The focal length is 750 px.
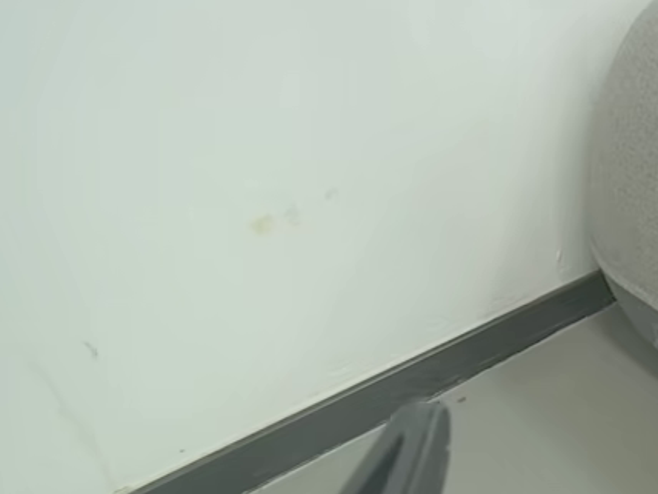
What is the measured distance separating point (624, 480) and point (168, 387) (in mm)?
344

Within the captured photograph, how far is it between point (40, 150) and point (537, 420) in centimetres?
39.8

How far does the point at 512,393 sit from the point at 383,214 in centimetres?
20.6

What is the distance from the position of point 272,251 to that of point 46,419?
0.174 meters

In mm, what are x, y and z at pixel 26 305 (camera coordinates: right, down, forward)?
(-165, 37, 498)

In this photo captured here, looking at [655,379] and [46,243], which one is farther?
[655,379]

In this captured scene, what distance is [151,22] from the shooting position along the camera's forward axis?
0.468m

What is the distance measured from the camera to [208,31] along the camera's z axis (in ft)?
1.584

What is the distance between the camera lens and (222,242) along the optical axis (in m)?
0.534

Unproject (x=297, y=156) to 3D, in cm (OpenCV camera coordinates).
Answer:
(-1.6, -5.7, 53.4)

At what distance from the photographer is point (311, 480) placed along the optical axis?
2.002 ft

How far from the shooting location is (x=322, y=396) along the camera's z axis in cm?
62.1

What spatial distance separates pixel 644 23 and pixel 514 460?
1.143ft

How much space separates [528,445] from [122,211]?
0.341m

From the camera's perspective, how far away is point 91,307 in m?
0.515

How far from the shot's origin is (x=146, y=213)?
507 mm

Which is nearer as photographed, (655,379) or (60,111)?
(60,111)

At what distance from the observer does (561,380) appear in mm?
656

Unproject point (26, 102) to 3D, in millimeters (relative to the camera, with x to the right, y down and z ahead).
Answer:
(-144, -69, 459)

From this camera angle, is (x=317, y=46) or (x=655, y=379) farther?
(x=655, y=379)

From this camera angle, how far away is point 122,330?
0.528 metres
